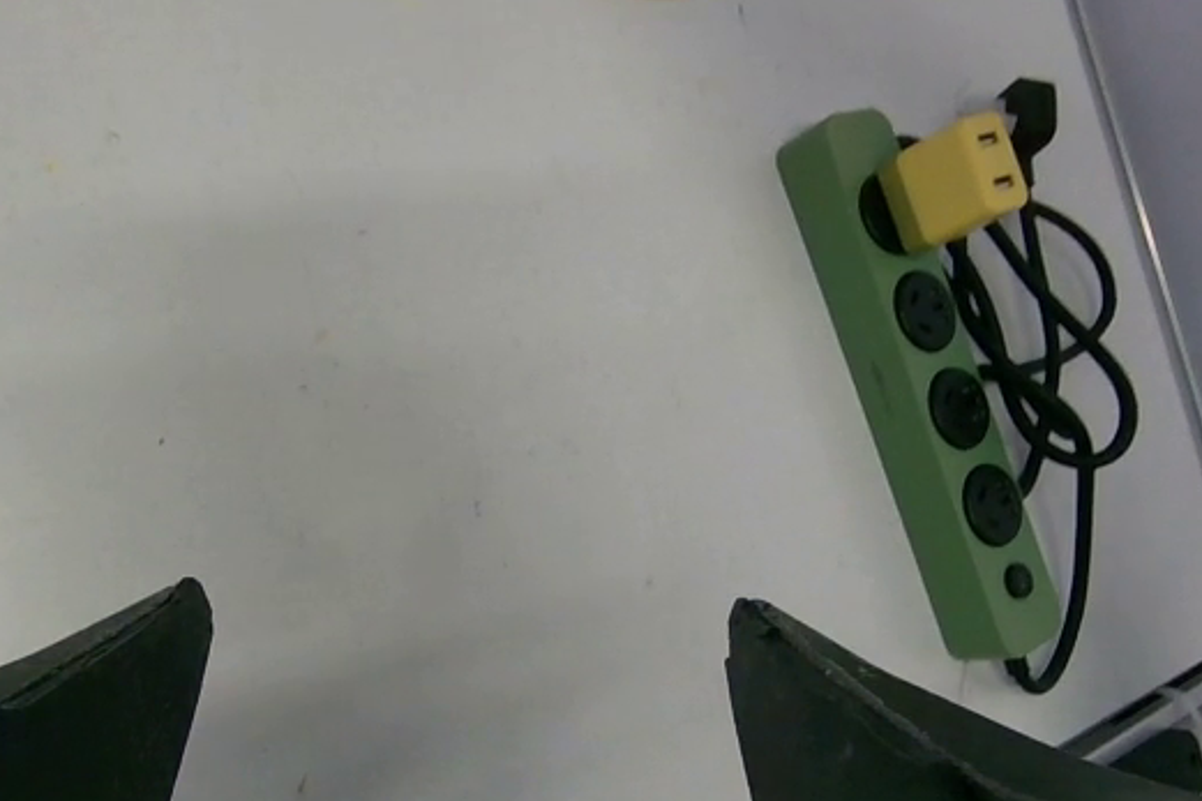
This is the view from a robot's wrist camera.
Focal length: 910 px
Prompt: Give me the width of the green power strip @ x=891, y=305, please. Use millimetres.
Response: 49 millimetres

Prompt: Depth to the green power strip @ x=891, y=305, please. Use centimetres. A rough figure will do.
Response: 38 centimetres

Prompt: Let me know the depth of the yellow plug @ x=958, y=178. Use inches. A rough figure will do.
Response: 14 inches

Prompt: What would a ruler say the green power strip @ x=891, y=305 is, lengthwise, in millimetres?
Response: 243 millimetres

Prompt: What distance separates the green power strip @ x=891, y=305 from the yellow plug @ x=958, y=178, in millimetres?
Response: 55 millimetres

